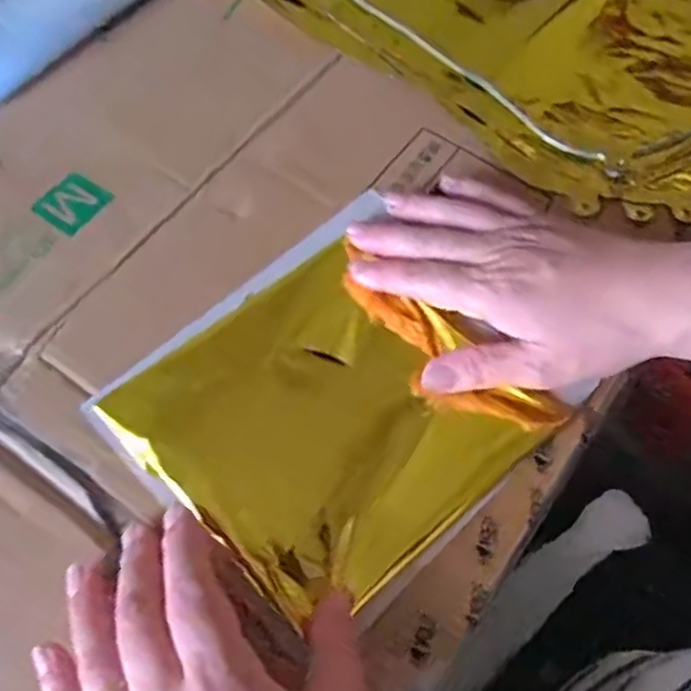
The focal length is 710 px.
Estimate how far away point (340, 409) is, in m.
0.31
